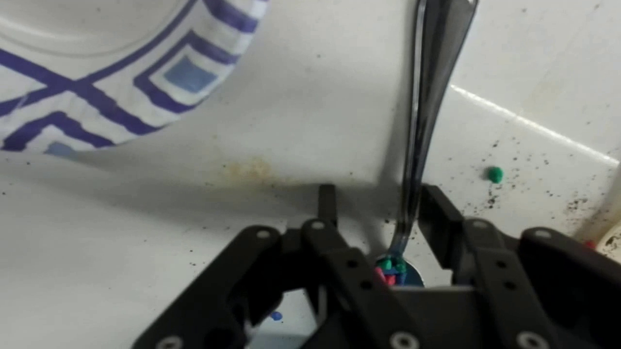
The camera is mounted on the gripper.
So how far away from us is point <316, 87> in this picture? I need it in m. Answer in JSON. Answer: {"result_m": 0.140}
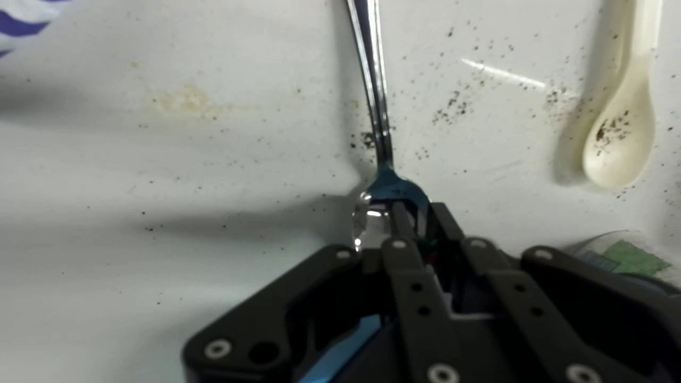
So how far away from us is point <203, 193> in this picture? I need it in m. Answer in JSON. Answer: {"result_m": 0.177}
